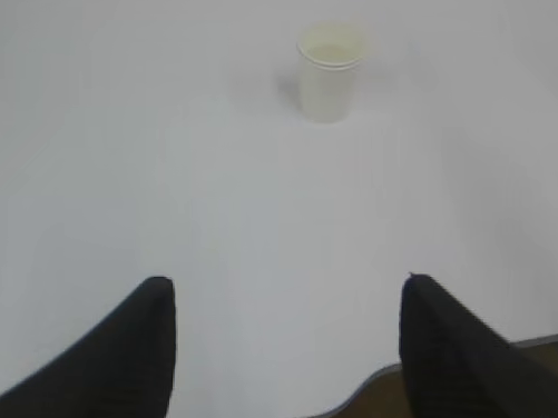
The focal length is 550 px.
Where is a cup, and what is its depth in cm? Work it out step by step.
Pixel: (331, 47)
Opposite edges: (331, 21), (331, 121)
Apparent size = 121 - 21 = 100 px
Physical size: about 10.0 cm
Depth = focal length * physical size / apparent size = 550 * 10.0 / 100 = 55.0 cm
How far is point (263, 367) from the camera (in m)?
0.39
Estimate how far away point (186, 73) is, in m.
0.61
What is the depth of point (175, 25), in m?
0.66
